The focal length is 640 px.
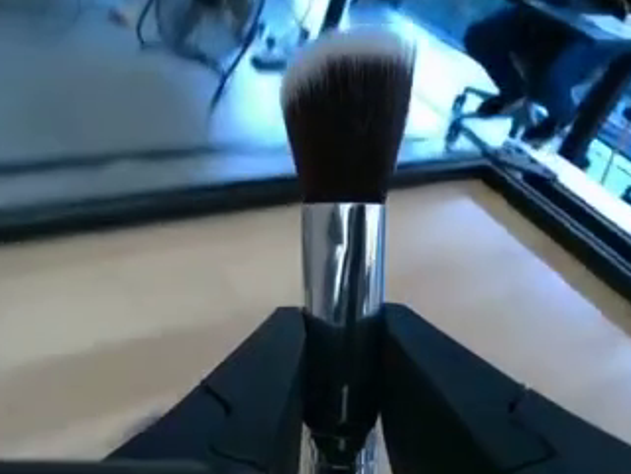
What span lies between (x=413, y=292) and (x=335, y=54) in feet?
1.405

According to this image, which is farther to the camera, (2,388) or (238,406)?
(2,388)

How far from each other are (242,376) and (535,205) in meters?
0.646

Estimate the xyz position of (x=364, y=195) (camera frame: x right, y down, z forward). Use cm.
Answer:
(0.7, -0.6, 9.5)

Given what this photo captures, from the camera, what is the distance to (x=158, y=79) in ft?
9.204

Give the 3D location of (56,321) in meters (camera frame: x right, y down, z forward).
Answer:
(-0.158, 0.051, 0.376)

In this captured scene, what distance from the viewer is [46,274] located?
40.4cm

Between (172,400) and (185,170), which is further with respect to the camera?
(185,170)

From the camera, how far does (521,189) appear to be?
2.266ft

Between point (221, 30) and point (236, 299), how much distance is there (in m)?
2.823

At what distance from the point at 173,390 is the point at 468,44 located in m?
3.047

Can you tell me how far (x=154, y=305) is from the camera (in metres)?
0.412

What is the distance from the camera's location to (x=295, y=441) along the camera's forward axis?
0.262 ft

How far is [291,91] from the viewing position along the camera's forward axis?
9.6 cm

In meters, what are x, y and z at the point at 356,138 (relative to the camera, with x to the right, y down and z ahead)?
(0.006, -0.014, 0.093)

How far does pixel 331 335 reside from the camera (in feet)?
0.311

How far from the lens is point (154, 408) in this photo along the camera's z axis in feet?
1.148

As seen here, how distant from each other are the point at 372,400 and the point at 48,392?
0.291m

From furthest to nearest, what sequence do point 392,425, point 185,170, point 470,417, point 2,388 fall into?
point 185,170, point 2,388, point 392,425, point 470,417

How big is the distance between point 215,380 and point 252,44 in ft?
10.751

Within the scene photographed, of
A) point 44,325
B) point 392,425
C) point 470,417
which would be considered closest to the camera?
point 470,417

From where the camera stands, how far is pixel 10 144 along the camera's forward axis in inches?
81.99

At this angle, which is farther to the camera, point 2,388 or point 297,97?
point 2,388
